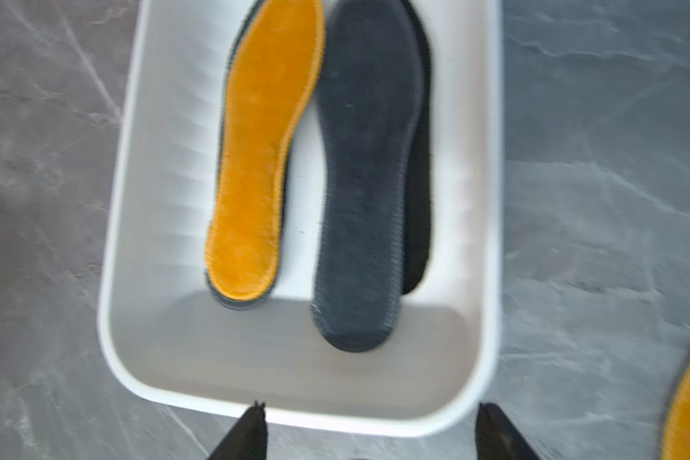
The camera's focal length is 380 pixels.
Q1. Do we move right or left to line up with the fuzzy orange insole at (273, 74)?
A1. Left.

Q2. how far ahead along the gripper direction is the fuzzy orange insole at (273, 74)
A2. 9.5 in.

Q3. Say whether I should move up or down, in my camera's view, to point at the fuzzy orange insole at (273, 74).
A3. Up.

